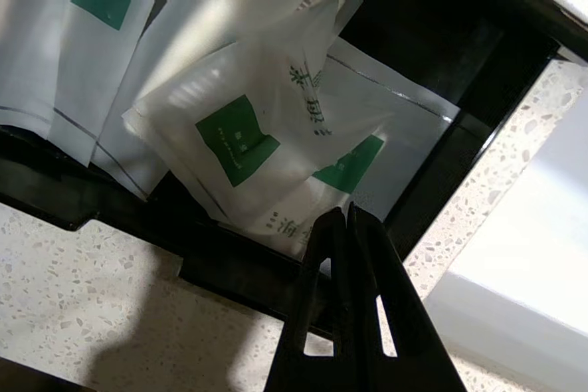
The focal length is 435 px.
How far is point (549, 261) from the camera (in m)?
0.389
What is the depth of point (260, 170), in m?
0.179
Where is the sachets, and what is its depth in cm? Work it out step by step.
Pixel: (257, 146)
Edges: (222, 49), (309, 176)
Apparent size = sqrt((309 - 222)^2 + (176 - 49)^2) = 154 px
Physical size ≈ 5.9 cm
Distance = focal length * physical size / apparent size = 435 * 5.9 / 154 = 16.7 cm
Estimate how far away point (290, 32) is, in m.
0.157
